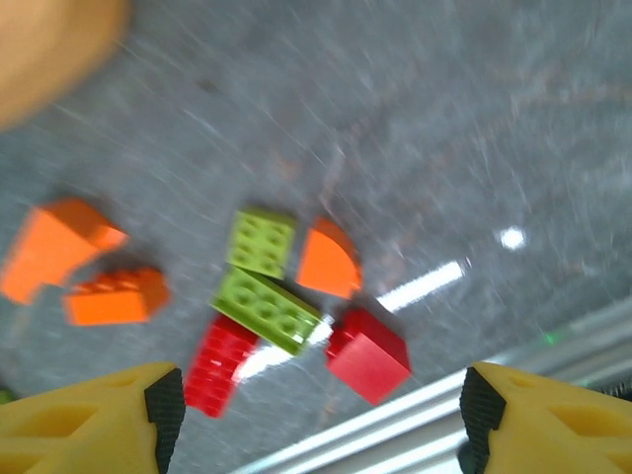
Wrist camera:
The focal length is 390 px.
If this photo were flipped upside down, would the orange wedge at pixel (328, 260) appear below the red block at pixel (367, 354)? yes
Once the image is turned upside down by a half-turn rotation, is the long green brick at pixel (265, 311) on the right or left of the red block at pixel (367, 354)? right
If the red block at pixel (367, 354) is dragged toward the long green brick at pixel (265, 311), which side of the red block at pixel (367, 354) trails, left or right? right
